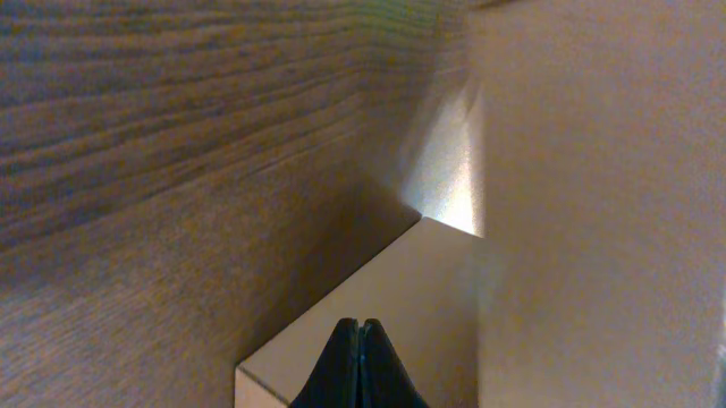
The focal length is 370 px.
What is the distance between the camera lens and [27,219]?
69 mm

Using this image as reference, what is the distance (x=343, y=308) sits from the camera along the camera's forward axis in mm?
180

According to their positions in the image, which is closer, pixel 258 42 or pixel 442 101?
pixel 258 42

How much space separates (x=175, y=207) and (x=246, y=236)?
31 mm

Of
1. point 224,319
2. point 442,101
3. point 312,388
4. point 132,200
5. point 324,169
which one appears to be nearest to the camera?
point 312,388

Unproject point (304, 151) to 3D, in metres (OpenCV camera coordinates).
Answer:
(-0.022, -0.020, 0.134)

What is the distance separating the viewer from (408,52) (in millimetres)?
176

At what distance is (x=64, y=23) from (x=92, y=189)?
32 millimetres

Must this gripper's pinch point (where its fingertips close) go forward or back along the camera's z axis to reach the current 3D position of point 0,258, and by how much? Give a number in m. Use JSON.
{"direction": "back", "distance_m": 0.028}

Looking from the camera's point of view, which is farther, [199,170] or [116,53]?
[199,170]

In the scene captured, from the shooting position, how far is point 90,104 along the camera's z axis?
2.79 inches

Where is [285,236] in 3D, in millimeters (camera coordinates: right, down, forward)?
(-31, 12, 142)

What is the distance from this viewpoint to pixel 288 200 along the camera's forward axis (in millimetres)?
136

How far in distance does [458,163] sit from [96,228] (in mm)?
290

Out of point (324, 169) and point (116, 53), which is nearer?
point (116, 53)

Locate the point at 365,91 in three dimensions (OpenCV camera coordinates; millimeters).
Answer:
(0, -48, 155)

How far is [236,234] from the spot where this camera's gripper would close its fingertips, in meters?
0.053

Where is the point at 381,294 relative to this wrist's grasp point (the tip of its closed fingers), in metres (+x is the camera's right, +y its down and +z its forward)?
(0.010, 0.012, 0.096)

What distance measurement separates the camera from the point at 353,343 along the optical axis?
77 millimetres

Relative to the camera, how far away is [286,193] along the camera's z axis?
13.3 cm

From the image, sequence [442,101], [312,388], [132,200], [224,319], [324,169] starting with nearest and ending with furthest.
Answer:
[312,388], [132,200], [224,319], [324,169], [442,101]

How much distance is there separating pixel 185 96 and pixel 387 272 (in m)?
0.149

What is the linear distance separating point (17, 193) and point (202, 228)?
0.044 meters

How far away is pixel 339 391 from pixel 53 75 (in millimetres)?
74

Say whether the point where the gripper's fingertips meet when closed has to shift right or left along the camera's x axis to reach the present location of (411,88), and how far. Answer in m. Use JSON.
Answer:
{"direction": "right", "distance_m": 0.025}

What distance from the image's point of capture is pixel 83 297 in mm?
83

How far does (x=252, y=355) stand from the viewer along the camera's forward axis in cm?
15.0
